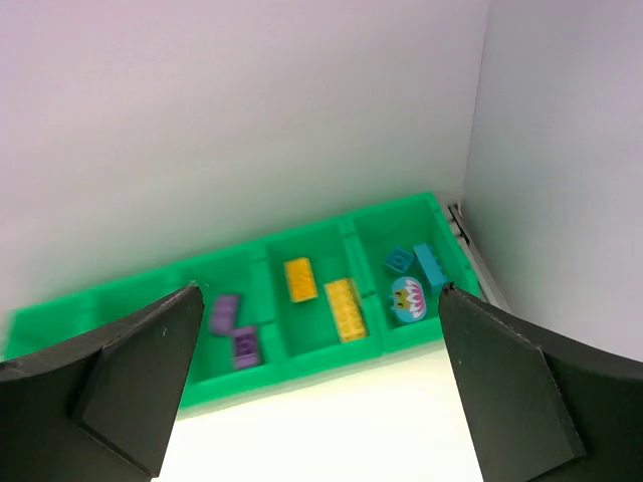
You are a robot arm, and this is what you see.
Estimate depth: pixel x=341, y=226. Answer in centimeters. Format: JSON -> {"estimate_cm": 50.8}
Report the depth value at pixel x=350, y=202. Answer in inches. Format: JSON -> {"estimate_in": 21.7}
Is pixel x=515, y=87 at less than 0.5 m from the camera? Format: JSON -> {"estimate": true}
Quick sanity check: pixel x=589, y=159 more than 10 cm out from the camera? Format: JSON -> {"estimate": true}
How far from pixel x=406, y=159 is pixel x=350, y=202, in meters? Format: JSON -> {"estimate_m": 0.097}
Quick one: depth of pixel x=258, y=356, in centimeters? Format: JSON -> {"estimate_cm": 49.3}
